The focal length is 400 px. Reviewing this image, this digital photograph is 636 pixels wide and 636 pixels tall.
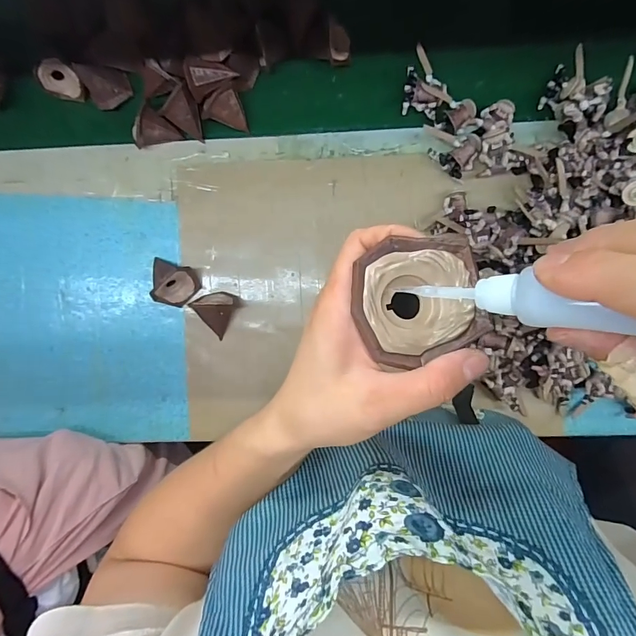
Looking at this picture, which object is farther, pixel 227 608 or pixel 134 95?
pixel 134 95

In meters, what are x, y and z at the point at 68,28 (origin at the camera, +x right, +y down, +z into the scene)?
(-0.340, -0.396, 0.546)

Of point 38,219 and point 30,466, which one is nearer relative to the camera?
point 30,466

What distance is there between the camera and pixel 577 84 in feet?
1.661

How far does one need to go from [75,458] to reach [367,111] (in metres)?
0.616

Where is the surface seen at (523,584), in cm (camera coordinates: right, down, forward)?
(10.0, 12.9, 19.4)

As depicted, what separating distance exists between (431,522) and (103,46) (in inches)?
27.06

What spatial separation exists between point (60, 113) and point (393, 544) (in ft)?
2.475

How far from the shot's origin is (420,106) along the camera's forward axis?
0.559 metres

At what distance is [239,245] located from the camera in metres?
0.591

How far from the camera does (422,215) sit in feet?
1.854

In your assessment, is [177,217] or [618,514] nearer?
[177,217]

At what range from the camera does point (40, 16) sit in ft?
1.820

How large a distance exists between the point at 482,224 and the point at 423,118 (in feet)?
0.581

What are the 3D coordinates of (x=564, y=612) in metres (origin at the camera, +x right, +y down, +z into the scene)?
(0.112, 0.134, 0.182)

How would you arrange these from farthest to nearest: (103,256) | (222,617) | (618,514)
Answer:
(618,514) → (103,256) → (222,617)

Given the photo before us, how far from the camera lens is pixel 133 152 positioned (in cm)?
58.2

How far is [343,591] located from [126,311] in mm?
528

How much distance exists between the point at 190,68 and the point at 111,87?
0.131 metres

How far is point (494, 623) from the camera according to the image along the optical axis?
18.2 cm

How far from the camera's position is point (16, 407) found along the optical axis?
608 millimetres

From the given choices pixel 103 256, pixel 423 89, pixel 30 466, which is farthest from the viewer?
pixel 103 256

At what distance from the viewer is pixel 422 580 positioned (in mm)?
203
